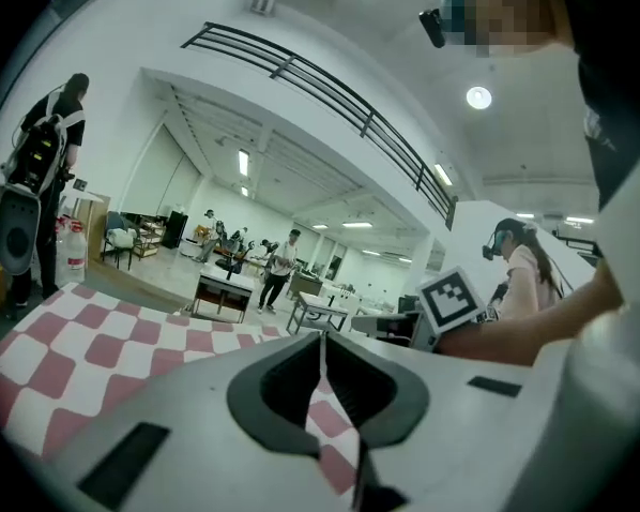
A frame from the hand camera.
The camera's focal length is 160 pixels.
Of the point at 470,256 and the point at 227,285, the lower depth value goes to the point at 227,285.
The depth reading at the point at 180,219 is 3.72 m.
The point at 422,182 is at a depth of 2.84 m.
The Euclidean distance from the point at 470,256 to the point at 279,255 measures 3.90 m.
